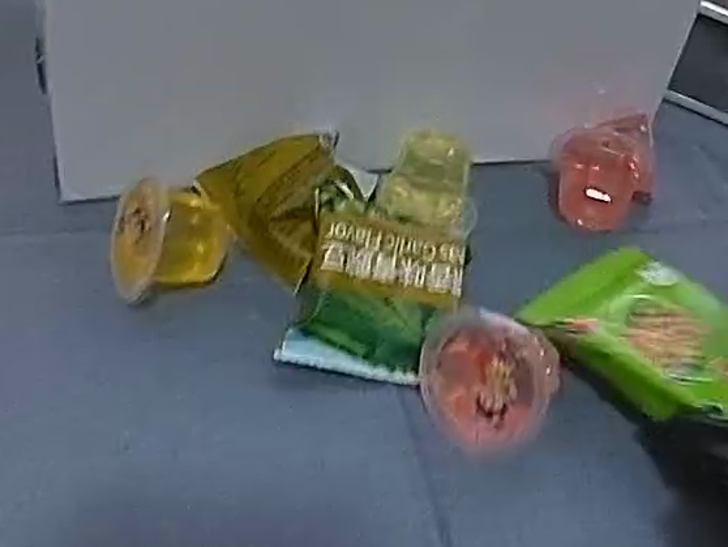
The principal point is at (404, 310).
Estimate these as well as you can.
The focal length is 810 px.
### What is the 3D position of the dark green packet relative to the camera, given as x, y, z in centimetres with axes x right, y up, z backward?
-0.4, 1.7, -27.2

